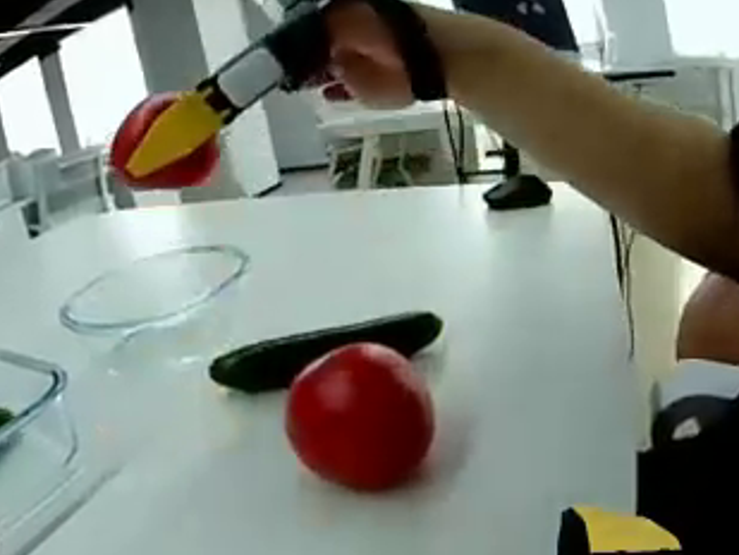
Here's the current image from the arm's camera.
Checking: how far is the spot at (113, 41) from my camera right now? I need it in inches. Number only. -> 175.0
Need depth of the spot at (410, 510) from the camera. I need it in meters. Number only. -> 0.233
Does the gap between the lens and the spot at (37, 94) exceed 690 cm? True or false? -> false
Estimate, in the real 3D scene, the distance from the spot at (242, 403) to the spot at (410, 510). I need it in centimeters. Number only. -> 15.4
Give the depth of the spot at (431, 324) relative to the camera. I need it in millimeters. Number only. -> 357
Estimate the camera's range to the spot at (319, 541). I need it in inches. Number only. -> 8.7
